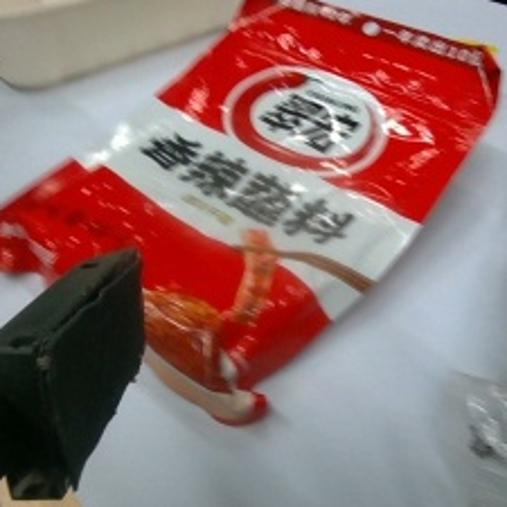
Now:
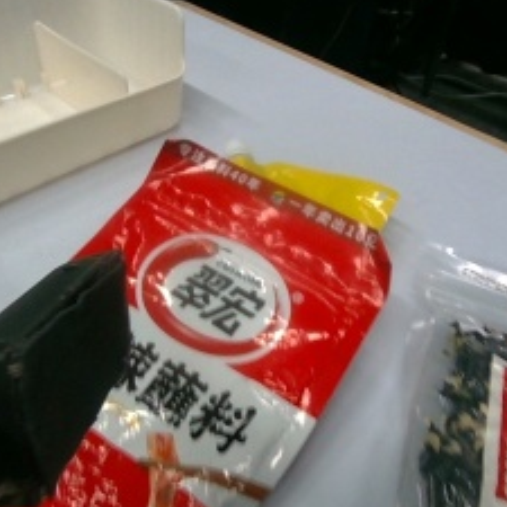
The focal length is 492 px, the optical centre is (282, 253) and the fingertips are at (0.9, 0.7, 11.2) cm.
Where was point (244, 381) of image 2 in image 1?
[340, 191]
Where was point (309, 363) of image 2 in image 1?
[411, 175]
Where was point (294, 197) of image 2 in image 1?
[388, 26]
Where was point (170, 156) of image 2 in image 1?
out of view
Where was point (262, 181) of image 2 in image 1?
[353, 15]
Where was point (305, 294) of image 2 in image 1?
[404, 116]
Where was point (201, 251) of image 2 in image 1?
[290, 82]
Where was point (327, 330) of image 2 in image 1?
[430, 146]
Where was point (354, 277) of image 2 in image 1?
[460, 98]
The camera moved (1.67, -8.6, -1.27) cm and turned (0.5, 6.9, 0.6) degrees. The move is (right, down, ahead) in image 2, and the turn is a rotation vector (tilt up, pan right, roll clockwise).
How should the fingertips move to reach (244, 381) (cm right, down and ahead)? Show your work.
Same point in image 1: (340, 191)
Lens distortion: small
Corrected for the turn = (340, 191) rotated by (-0.5, -6.9, -0.6) degrees = (280, 195)
Disparity in y = 195 - 381 = -186 px
Pixels from centre = 195 - 253 = -58 px
Depth = (focal length · move down - pixels from centre · move ahead) / disparity = (492 · (-8.6) - (-58) · (-1.27)) / (-186) = (-4231.2 - 73.66) / (-186) = -4304.86 / (-186) = 23.1 cm
Right of the camera = (x - centre x) · depth / focal length = (244 - 282) · 23.1 / 492 = -1.8 cm
Down from the camera = (y - centre y) · depth / focal length = (381 - 253) · 23.1 / 492 = 6.0 cm
From the fingertips = (right, down, depth) - fingertips = (-1.8, 6.0, 23.1) - (0.9, 0.7, 11.2) = (-2.7, 5.3, 11.9) cm
Between the fingers? no
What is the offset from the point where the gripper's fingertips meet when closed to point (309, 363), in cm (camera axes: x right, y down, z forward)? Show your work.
Same point in image 1: (411, 175)
Lens distortion: small
Corrected for the turn = (411, 175) rotated by (-0.5, -6.9, -0.6) degrees = (348, 180)
Disparity in y = 180 - 363 = -183 px
Pixels from centre = 180 - 253 = -73 px
Depth = (focal length · move down - pixels from centre · move ahead) / disparity = (492 · (-8.6) - (-73) · (-1.27)) / (-183) = (-4231.2 - 92.71) / (-183) = -4323.91 / (-183) = 23.6 cm
Right of the camera = (x - centre x) · depth / focal length = (309 - 282) · 23.6 / 492 = 1.3 cm
Down from the camera = (y - centre y) · depth / focal length = (363 - 253) · 23.6 / 492 = 5.3 cm
From the fingertips = (right, down, depth) - fingertips = (1.3, 5.3, 23.6) - (0.9, 0.7, 11.2) = (0.4, 4.6, 12.4) cm
Between the fingers? no
